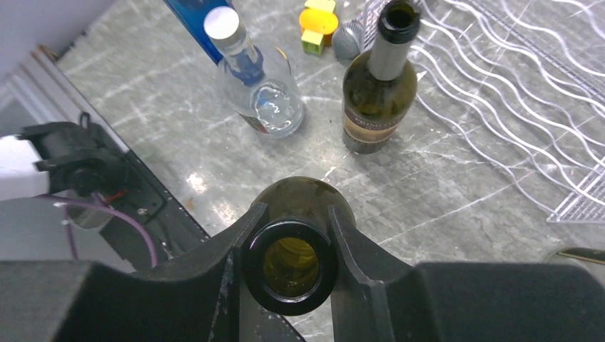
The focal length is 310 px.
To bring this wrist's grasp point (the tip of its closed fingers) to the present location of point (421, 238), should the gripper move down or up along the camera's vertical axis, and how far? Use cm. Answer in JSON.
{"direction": "down", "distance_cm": 8.3}

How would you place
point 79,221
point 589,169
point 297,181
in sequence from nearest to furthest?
1. point 297,181
2. point 589,169
3. point 79,221

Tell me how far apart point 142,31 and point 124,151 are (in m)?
0.223

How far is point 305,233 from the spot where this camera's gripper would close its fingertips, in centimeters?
5.1

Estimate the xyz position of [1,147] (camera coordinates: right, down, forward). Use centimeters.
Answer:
(-34.5, -2.5, 34.6)

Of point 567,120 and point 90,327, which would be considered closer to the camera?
point 90,327

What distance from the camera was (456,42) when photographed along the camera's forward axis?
49.5 cm

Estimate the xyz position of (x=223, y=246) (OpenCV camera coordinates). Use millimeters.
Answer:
(-25, 22, 90)

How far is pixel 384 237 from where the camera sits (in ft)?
1.519

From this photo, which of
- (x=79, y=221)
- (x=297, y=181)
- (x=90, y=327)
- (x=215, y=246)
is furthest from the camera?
(x=79, y=221)

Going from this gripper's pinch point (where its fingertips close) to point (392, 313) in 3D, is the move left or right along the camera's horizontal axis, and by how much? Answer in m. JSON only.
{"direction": "right", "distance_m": 0.018}

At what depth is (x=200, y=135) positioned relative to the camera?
1.695ft

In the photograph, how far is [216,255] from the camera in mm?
83

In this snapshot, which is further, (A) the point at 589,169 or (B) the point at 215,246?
(A) the point at 589,169

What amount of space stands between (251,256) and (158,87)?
0.531 metres

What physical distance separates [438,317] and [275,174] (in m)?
0.467

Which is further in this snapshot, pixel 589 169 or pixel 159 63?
pixel 159 63

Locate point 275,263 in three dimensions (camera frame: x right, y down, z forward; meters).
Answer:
(-0.011, 0.032, 0.105)

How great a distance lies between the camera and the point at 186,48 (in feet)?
1.784

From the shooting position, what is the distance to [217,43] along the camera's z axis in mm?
280

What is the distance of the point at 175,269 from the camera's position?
0.069 m

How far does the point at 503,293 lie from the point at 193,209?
1.682 ft

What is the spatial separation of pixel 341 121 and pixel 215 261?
43.8cm

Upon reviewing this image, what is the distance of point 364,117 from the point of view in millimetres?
312

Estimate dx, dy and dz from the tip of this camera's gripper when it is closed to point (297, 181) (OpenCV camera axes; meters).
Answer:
(-0.001, -0.012, 0.038)

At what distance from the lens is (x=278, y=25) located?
53.2 centimetres

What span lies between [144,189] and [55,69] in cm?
29.9
